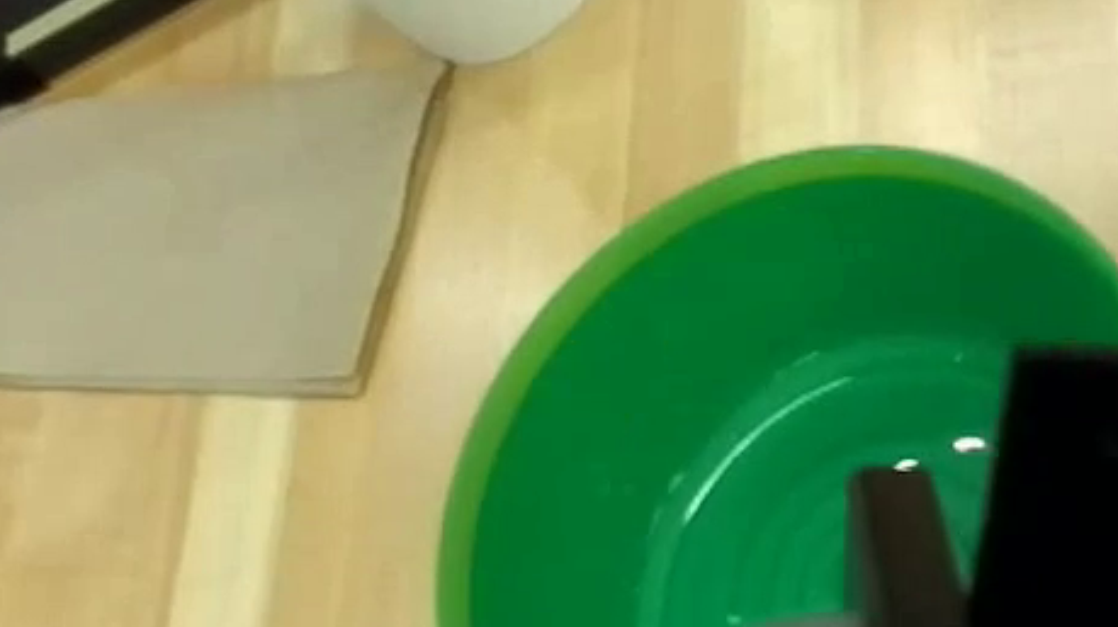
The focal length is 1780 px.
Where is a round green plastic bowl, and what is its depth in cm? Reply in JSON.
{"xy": [764, 353], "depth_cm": 31.3}
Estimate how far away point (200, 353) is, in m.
0.42
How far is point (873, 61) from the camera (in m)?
0.37
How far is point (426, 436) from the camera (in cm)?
38.3
